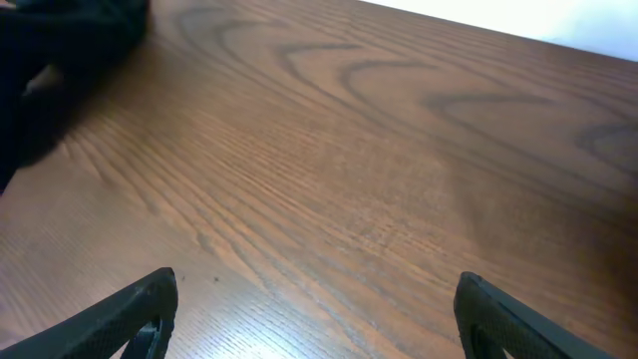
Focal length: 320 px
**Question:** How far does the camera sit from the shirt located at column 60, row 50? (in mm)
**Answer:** Maybe 445 mm.

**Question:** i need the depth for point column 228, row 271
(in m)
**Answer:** About 0.326 m.

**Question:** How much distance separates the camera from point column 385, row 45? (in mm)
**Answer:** About 372 mm.

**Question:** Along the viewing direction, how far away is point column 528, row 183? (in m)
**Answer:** Roughly 0.285 m from the viewpoint.

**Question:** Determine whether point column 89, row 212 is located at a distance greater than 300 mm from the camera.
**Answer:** Yes.

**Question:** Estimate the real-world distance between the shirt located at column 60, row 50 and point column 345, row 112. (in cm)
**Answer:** Looks like 41.2 cm.

